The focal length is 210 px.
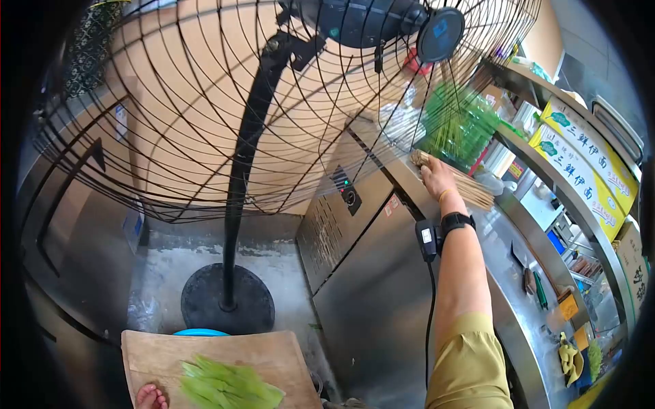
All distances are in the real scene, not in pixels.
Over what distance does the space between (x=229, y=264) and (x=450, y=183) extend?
0.570 metres

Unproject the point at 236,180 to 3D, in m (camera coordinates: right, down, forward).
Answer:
(-0.177, -0.051, 0.340)

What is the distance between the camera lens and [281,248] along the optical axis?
107.7cm

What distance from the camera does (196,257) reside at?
0.801 metres

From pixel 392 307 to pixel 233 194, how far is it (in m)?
0.709

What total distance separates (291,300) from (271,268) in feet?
0.640

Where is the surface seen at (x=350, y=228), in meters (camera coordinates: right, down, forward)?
(0.045, 0.060, 0.673)

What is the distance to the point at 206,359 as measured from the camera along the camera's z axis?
0.314 meters

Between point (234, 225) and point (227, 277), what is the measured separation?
8.95 inches

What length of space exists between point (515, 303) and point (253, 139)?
1.701 feet

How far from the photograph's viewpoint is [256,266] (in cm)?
95.4

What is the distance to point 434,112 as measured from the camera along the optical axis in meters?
0.592

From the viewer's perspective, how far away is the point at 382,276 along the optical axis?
2.710 ft

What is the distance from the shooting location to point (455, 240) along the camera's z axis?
264 mm

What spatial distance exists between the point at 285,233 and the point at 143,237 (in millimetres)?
756

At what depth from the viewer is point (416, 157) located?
1.635 feet

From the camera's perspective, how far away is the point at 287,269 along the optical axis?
1040 mm

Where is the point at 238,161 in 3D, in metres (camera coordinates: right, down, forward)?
(-0.160, -0.080, 0.314)
